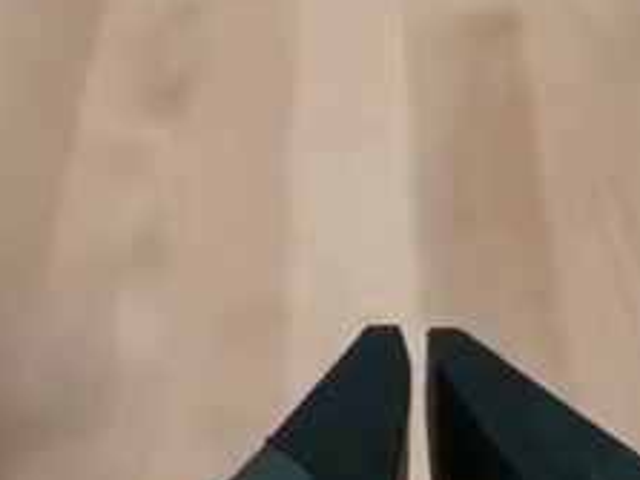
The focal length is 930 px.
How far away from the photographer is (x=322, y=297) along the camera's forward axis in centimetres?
32.7

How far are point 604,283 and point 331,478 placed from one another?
0.861ft

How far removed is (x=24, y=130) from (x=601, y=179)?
23.4 cm

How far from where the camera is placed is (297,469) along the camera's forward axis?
7.1cm

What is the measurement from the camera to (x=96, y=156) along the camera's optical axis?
378 millimetres

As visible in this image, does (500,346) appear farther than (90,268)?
No

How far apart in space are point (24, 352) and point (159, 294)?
2.03 inches

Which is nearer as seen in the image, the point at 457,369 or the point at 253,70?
the point at 457,369

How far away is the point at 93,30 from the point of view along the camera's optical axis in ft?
1.38

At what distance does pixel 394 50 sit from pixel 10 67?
17.2 centimetres

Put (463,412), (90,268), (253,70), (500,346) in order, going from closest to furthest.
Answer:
(463,412) → (500,346) → (90,268) → (253,70)

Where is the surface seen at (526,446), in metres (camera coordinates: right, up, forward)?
(0.016, -0.016, 0.074)

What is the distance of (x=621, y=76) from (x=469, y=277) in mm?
109

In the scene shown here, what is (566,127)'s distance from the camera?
1.156 feet

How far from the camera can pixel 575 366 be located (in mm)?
299

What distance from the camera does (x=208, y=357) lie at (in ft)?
1.05

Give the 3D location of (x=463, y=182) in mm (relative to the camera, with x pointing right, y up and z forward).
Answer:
(53, 21, 345)

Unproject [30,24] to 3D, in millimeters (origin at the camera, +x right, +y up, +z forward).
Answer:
(-134, 99, 427)

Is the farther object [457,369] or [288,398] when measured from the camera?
[288,398]

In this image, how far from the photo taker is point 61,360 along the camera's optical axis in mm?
328

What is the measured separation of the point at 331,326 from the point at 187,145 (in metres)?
0.10

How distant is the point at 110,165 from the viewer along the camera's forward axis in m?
0.37

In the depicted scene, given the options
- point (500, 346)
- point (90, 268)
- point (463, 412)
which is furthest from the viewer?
point (90, 268)
